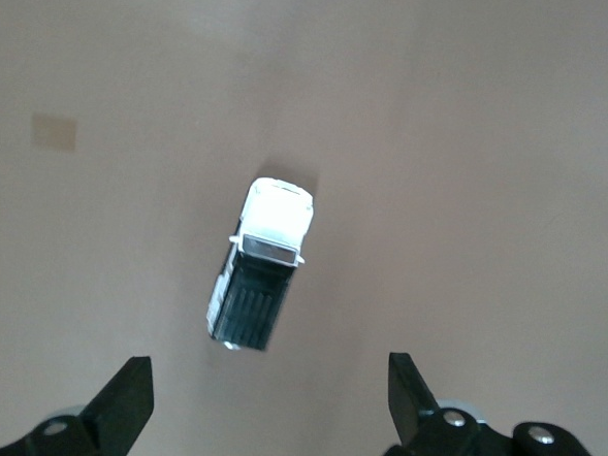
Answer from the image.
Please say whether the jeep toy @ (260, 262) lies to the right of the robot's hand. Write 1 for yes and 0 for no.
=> 0
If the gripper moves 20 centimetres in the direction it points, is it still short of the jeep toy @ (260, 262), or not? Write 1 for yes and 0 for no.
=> 0
